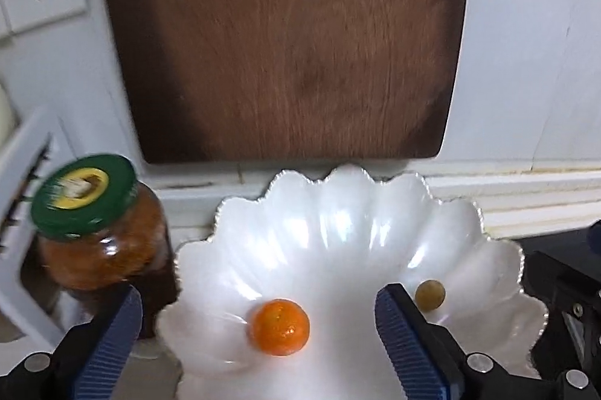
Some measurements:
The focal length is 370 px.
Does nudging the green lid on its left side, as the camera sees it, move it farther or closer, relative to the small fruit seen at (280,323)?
closer
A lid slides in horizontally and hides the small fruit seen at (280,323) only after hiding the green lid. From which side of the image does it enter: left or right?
left
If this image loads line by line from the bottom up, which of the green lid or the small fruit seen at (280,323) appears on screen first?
the small fruit
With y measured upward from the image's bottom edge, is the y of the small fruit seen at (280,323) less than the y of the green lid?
yes
